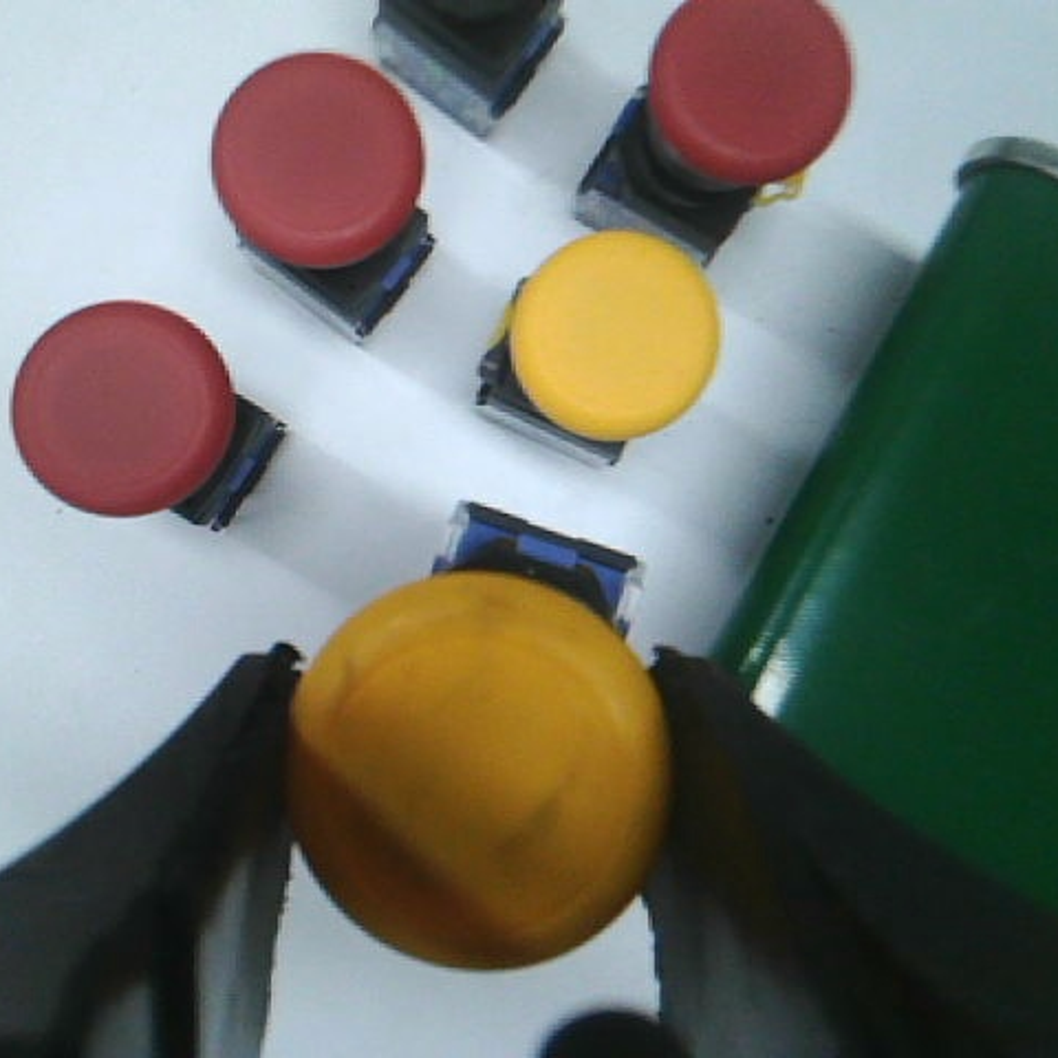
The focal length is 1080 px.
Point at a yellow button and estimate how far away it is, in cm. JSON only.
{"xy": [481, 754], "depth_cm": 10.1}
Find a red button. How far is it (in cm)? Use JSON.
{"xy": [320, 155], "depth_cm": 19.5}
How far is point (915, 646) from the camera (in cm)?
20.4
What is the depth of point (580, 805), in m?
0.10
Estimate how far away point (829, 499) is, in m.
0.21
